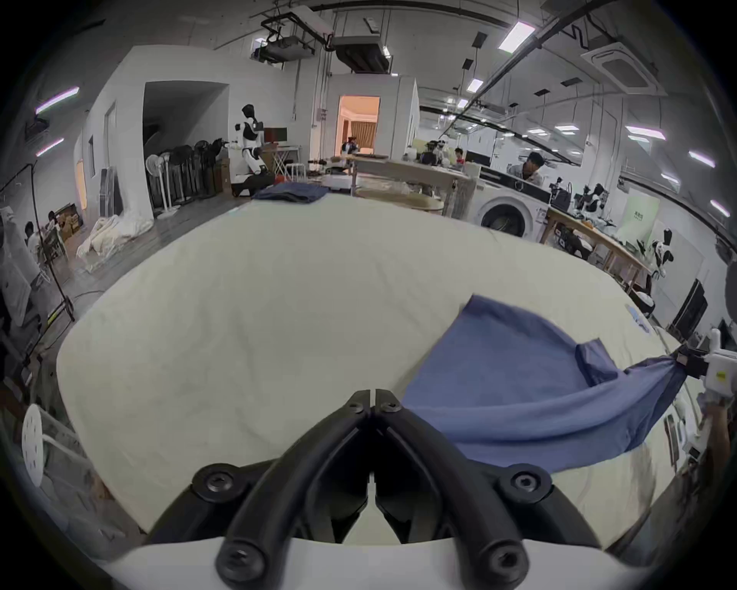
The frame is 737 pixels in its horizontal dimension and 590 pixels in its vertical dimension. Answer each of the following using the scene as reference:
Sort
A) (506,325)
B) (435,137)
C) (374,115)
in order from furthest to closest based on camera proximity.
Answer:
(435,137), (374,115), (506,325)

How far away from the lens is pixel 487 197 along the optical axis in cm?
122.1

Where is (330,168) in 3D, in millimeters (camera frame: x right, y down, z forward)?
(-649, -2135, 3255)

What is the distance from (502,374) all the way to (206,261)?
0.587m

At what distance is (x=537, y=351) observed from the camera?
30.4cm

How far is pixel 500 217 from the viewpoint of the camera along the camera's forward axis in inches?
51.45

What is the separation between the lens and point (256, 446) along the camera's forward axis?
0.165 metres

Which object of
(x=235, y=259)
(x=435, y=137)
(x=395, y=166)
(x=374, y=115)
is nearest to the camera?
(x=235, y=259)

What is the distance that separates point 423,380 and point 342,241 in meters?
0.385

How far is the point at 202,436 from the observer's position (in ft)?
0.498

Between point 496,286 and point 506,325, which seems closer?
point 506,325

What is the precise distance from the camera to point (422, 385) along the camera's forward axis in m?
0.247

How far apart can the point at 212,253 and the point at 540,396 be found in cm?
68.5

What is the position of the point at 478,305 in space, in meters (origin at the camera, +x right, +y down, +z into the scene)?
(0.201, 0.019, 0.369)

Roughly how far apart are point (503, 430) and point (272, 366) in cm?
26.7

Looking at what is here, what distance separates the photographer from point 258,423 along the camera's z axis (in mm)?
184

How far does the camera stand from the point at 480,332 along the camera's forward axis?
1.067 ft

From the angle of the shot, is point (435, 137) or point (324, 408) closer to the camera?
point (324, 408)

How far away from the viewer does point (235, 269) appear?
0.379 m

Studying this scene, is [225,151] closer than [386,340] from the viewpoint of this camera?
No

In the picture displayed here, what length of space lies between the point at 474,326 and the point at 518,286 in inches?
10.67

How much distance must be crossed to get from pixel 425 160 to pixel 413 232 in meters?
2.286

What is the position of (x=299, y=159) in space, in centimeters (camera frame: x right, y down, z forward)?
(-180.1, -354.9, 484.1)
